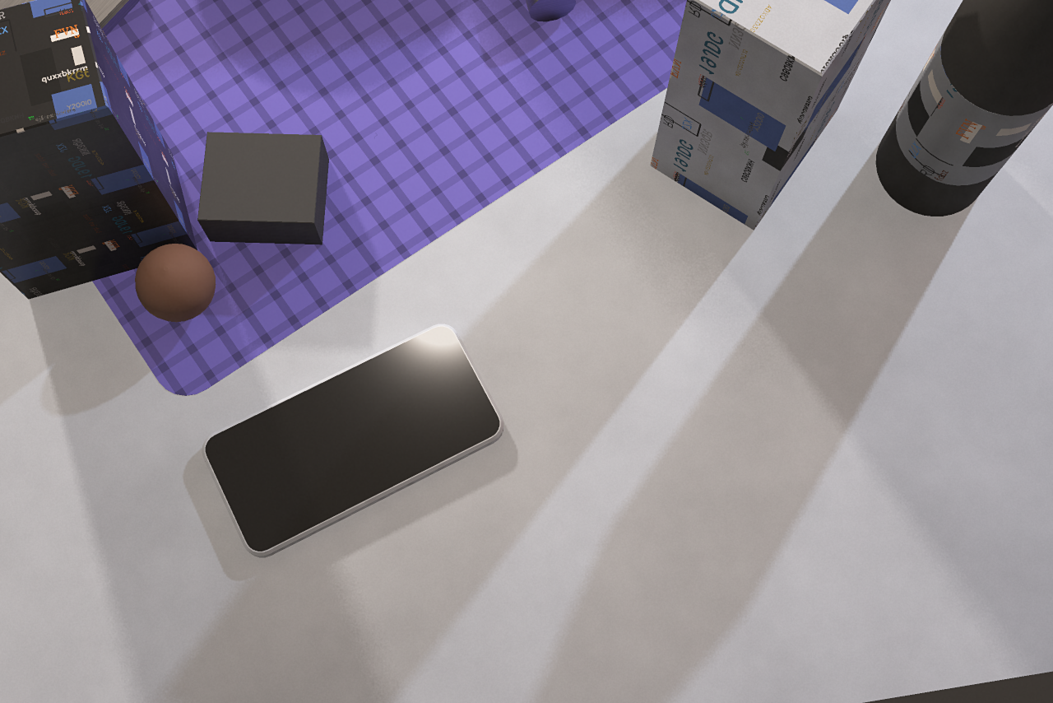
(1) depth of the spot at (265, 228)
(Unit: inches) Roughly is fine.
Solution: 27 inches
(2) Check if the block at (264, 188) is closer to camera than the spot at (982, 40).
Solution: no
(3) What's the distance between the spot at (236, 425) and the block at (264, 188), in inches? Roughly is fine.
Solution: 5 inches
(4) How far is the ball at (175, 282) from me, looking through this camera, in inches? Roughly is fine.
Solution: 26 inches
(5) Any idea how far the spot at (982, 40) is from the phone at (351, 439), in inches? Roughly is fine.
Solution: 14 inches
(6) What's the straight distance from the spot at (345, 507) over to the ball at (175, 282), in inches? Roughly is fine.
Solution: 5 inches
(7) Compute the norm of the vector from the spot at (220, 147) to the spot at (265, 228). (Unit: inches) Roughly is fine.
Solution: 2 inches
